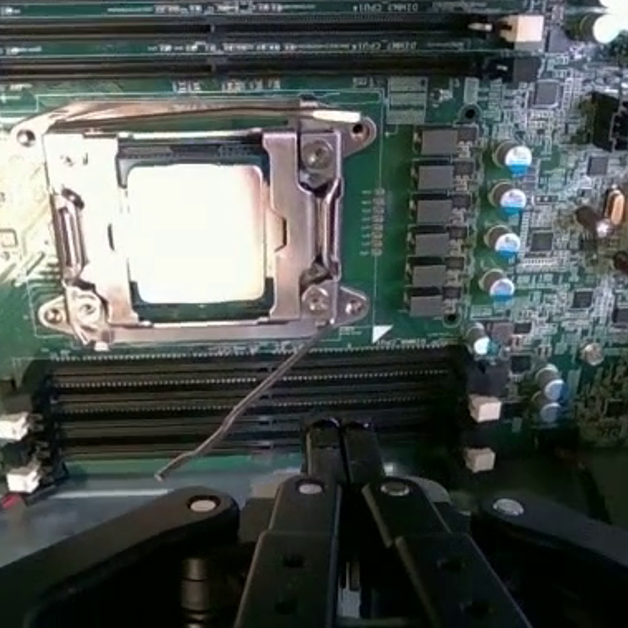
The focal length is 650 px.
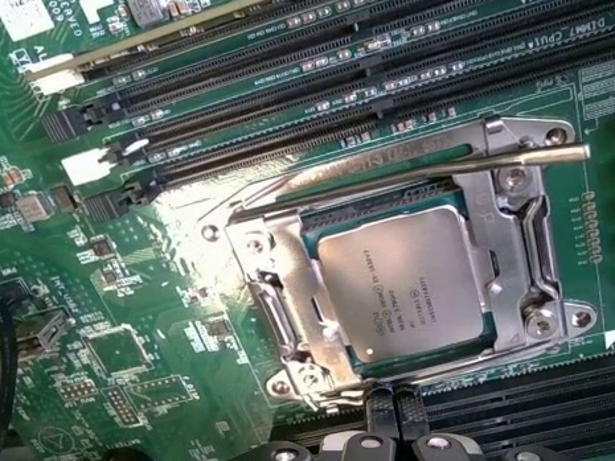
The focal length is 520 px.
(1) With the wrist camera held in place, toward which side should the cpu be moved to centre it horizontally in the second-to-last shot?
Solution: right
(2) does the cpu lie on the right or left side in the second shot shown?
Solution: right
